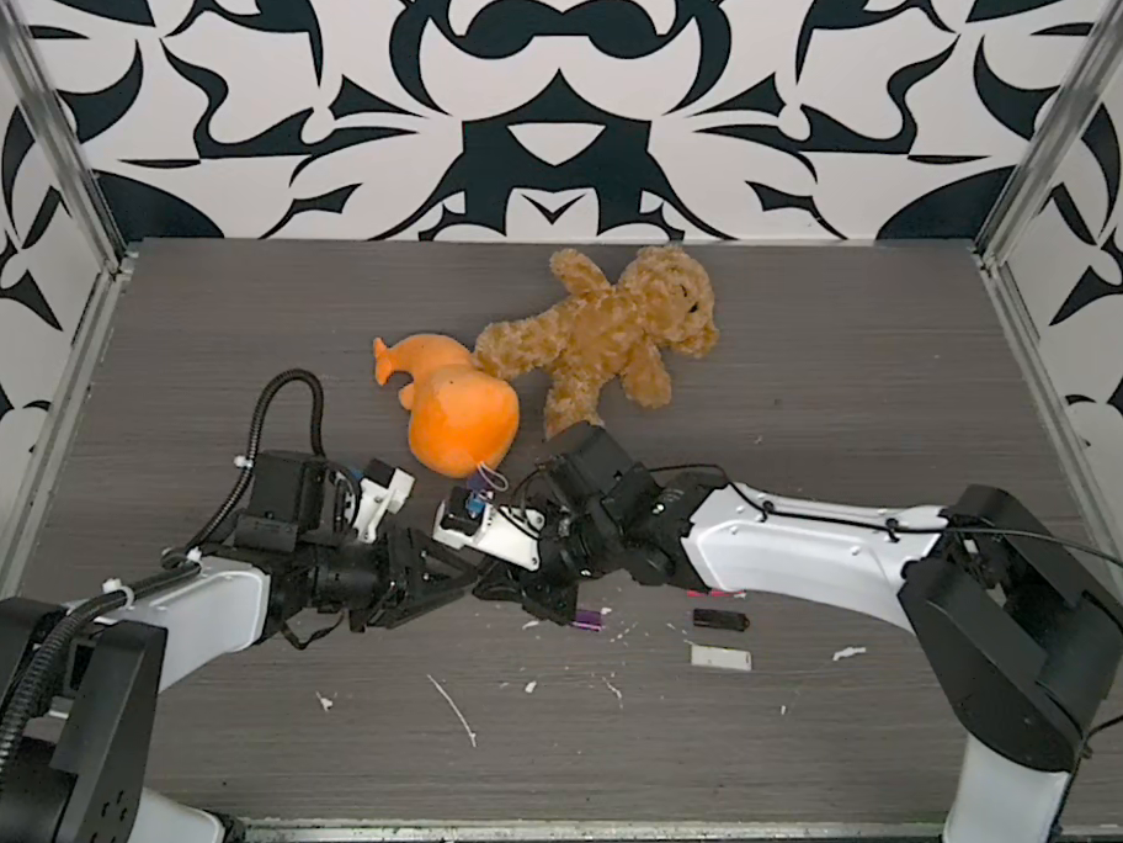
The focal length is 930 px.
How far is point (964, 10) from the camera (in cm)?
101.1
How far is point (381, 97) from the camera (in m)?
1.10
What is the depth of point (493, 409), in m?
0.97
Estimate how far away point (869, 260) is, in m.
1.26
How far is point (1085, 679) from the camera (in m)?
0.49
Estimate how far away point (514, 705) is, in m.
0.86
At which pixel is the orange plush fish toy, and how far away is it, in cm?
(466, 417), 96.2 cm
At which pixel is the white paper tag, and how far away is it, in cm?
(741, 659), 88.5 cm
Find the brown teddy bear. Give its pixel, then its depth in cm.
(627, 324), 106.1 cm
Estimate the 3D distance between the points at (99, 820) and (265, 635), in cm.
23.1
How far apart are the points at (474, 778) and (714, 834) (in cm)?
21.5
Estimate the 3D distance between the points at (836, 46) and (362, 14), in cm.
53.0
